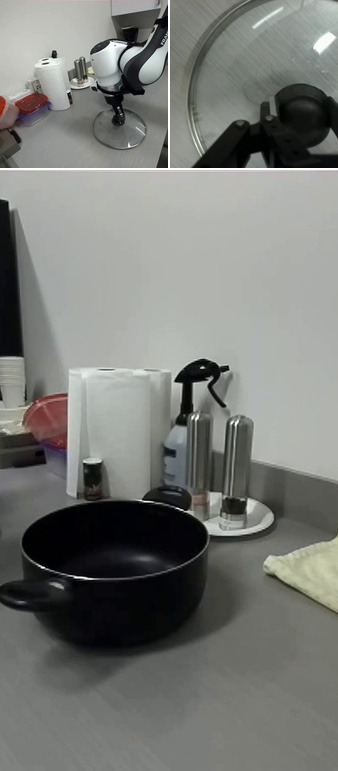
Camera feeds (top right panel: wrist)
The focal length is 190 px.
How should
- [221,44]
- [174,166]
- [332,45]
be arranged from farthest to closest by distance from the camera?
1. [174,166]
2. [221,44]
3. [332,45]

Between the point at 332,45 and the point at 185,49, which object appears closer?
the point at 332,45

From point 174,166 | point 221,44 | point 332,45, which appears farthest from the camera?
point 174,166

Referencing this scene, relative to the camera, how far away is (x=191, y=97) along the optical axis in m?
0.226

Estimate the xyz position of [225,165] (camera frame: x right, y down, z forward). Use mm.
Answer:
(-13, 38, 88)

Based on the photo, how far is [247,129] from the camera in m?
0.113

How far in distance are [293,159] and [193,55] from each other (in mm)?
175

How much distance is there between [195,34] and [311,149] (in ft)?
0.601

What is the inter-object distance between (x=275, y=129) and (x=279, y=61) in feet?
0.345

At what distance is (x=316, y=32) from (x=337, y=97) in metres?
0.073

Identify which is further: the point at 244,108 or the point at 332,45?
the point at 244,108

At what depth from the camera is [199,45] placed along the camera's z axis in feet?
0.713

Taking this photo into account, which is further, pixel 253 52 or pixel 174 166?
pixel 174 166

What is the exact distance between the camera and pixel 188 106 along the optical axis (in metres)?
0.227

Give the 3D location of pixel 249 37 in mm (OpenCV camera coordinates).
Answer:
(-4, -50, 207)

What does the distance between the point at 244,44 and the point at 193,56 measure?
0.061 m

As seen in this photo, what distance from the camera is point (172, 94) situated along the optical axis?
23.0 centimetres

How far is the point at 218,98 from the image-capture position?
0.725 ft

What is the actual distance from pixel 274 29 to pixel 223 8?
0.059 m

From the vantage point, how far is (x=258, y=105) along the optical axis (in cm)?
21.4

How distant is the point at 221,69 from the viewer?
21.6 cm

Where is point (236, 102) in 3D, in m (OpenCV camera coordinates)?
(-0.020, 0.022, 0.218)

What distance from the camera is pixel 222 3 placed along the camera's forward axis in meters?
0.207
